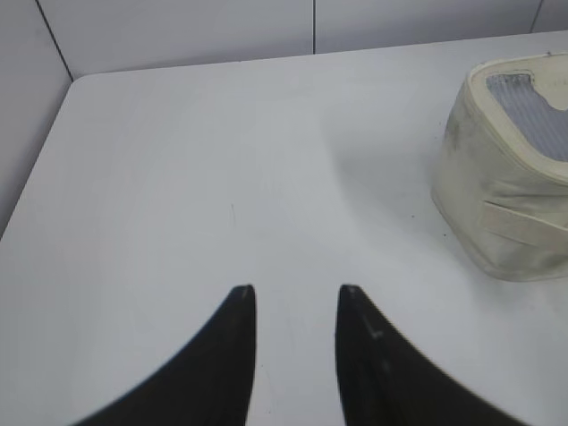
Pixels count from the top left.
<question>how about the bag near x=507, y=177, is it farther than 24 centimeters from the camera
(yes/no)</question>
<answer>Yes</answer>
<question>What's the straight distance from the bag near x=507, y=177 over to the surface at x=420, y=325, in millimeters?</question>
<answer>Around 144 millimeters</answer>
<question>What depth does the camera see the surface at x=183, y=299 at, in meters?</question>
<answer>Around 0.414 meters</answer>
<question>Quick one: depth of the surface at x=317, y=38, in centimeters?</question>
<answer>Around 73.3 centimeters</answer>
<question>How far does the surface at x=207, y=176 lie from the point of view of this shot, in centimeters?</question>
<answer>Around 52.2 centimeters</answer>
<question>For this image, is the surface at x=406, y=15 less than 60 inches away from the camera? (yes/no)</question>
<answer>Yes</answer>
